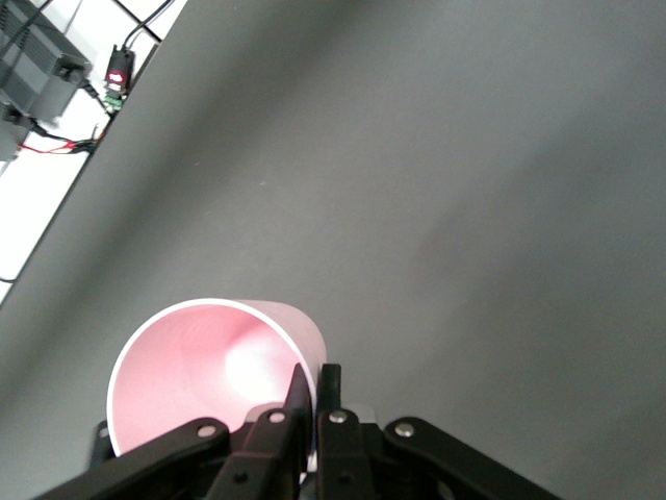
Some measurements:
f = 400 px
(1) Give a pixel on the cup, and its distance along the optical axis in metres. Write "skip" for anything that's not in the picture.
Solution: [203, 375], 0.19 m
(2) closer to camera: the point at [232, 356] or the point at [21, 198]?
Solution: the point at [232, 356]
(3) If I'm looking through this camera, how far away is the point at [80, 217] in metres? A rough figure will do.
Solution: about 0.65 m
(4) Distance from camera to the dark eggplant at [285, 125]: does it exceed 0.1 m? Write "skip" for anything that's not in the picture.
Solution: skip
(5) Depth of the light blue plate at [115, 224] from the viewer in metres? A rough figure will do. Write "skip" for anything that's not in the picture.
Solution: skip
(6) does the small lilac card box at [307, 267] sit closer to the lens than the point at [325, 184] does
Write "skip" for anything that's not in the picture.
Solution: skip
